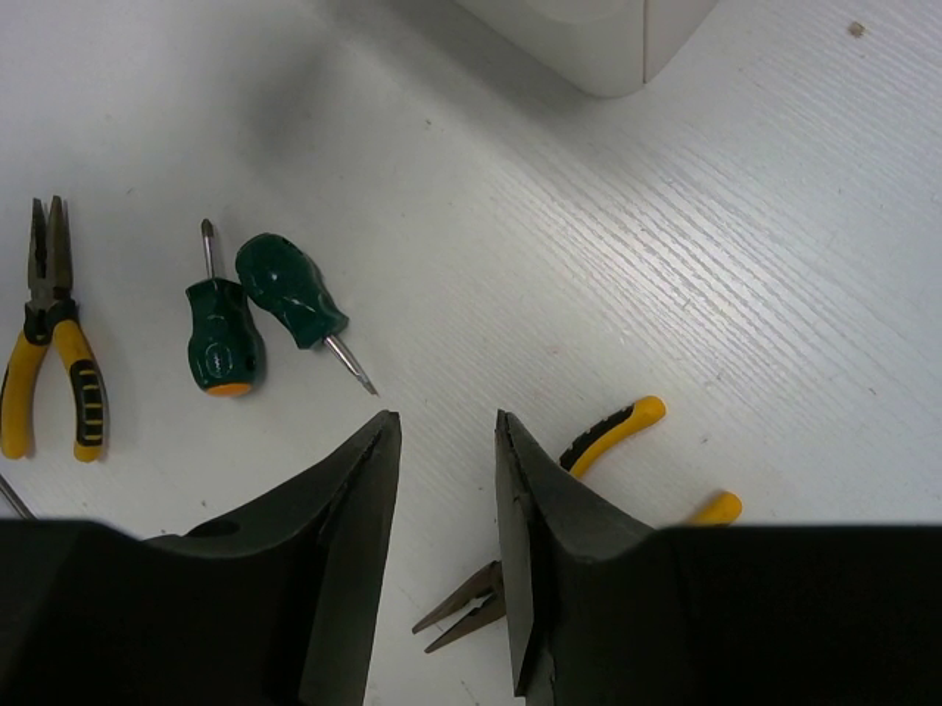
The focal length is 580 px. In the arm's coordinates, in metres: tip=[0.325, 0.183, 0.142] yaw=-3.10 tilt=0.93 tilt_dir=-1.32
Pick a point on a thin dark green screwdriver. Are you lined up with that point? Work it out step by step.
Thin dark green screwdriver: at (283, 280)
Going straight down, the gripper lands at: (533, 402)
Gap right in the image ≈ -0.118 m
Gap up in the image ≈ 0.058 m
Image right, in the arm's axes = (cos(yaw), sin(yaw)) = (cos(-3.10), sin(-3.10)) = (-0.999, -0.042)
Image up, in the arm's axes = (-sin(yaw), cos(yaw)) = (0.042, -0.999)
Move = gap right × image right + gap up × image up = -0.118 × (-0.999, -0.042) + 0.058 × (0.042, -0.999) = (0.120, -0.053) m
Goal = tip + move = (0.325, 0.183) + (0.120, -0.053) = (0.445, 0.130) m
Length of the move = √(0.120² + (-0.053)²) = 0.131 m
Lined up (within 0.02 m)? 0.131 ≥ 0.02, so no
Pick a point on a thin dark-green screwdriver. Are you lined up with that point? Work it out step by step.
Thin dark-green screwdriver: at (227, 353)
Going straight down, the gripper lands at: (533, 402)
Gap right in the image ≈ -0.150 m
Gap up in the image ≈ 0.022 m
Image right, in the arm's axes = (cos(yaw), sin(yaw)) = (cos(-3.10), sin(-3.10)) = (-0.999, -0.042)
Image up, in the arm's axes = (-sin(yaw), cos(yaw)) = (0.042, -0.999)
Move = gap right × image right + gap up × image up = -0.150 × (-0.999, -0.042) + 0.022 × (0.042, -0.999) = (0.151, -0.016) m
Goal = tip + move = (0.325, 0.183) + (0.151, -0.016) = (0.476, 0.167) m
Length of the move = √(0.151² + (-0.016)²) = 0.152 m
Lined up (within 0.02 m)? 0.152 ≥ 0.02, so no
